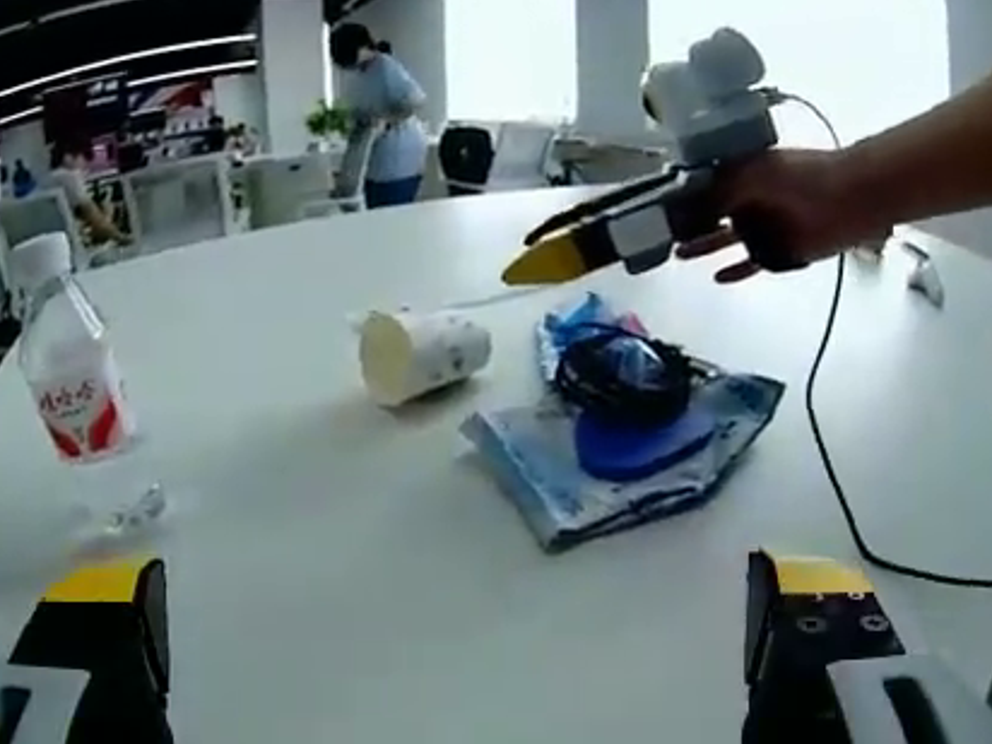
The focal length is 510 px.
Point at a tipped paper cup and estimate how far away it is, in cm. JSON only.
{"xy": [417, 350], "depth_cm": 34.2}
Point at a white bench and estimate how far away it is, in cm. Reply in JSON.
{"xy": [417, 574], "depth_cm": 23.8}
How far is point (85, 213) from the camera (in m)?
1.859
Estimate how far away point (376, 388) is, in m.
0.377
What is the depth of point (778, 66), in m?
1.858
